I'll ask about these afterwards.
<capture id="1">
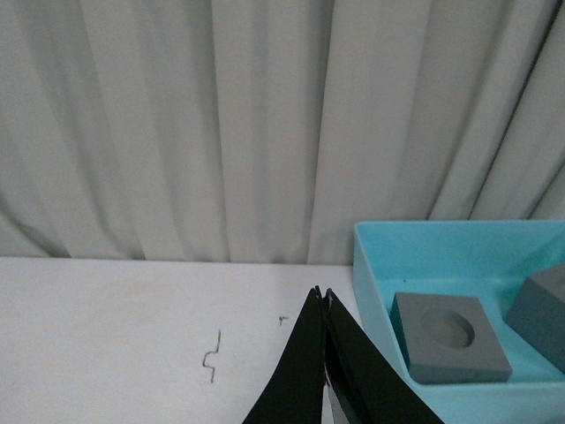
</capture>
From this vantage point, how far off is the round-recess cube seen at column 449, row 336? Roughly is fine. ~35 cm.
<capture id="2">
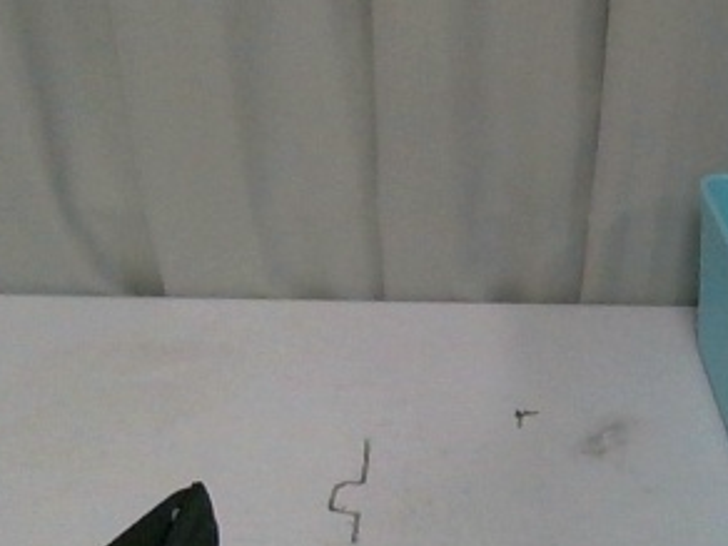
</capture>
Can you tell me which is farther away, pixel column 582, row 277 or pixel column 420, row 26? Pixel column 582, row 277.
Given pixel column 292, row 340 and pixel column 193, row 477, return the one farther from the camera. Pixel column 292, row 340.
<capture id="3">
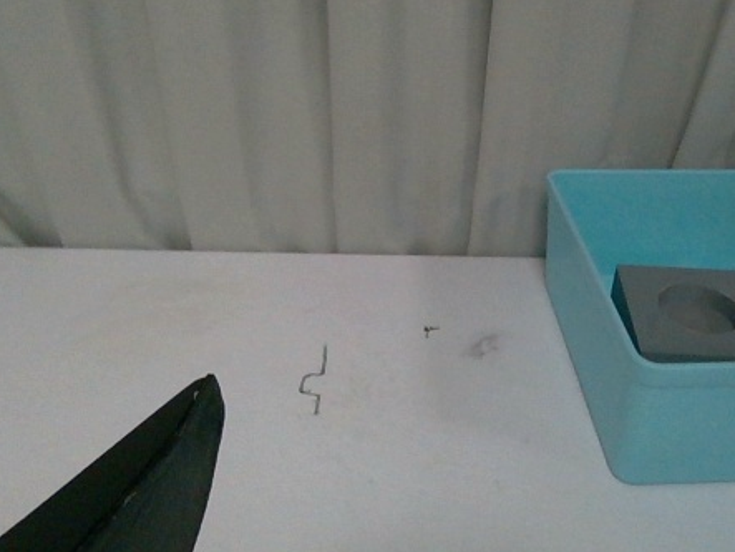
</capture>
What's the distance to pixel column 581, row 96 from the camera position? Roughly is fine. ~49 cm.
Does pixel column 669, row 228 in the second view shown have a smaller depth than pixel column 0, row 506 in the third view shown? No.
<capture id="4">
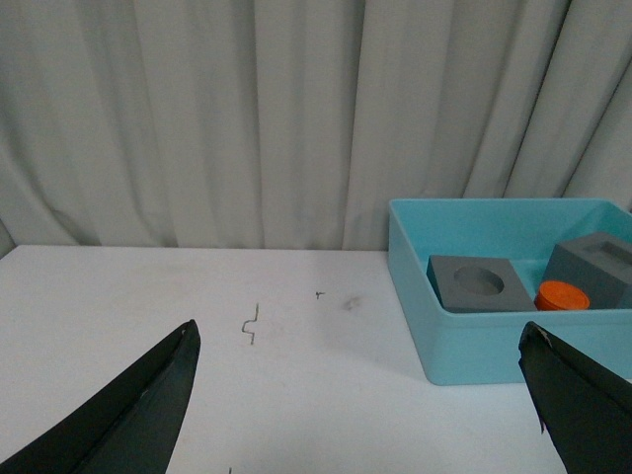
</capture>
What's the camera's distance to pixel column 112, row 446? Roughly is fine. ~7 cm.
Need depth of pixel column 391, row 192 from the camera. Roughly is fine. ~54 cm.
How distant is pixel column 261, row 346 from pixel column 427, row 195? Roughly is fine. ~30 cm.
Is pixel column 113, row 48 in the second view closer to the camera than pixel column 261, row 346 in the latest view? No.
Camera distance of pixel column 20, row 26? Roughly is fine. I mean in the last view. ~42 cm.
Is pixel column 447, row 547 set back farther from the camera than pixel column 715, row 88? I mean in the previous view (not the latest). No.
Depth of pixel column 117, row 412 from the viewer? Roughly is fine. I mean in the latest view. ~7 cm.
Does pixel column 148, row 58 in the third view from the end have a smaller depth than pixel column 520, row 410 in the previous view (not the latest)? No.
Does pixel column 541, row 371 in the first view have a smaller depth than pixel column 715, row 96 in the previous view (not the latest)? Yes.
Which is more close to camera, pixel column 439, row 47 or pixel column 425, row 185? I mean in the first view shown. Pixel column 439, row 47.
